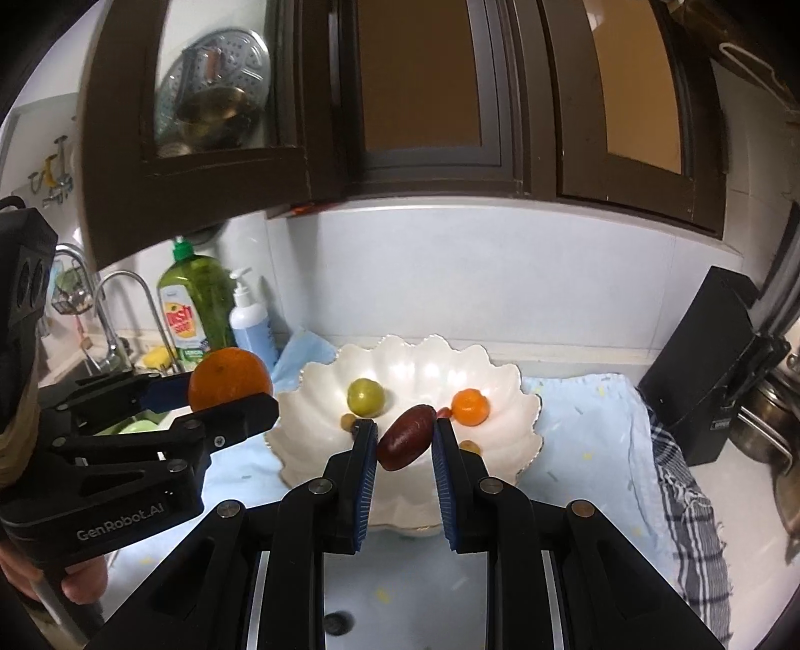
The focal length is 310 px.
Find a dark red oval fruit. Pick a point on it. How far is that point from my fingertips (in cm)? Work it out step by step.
Where the fingertips would meet: at (406, 428), depth ≈ 12.9 cm
Dark red oval fruit: at (406, 443), depth ≈ 10.8 cm
Ahead = object depth - fingertip depth = 10.8 - 12.9 = -2.1 cm
Right of the fingertips ≈ 0.0 cm
Down from the fingertips ≈ 0.0 cm
Straight-line distance = √(ahead² + right² + down²) = √((-2.1)² + 0.0² + 0.0²) = 2.1 cm
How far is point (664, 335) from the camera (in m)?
0.356
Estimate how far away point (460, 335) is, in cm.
42.6
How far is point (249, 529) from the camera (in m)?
0.060
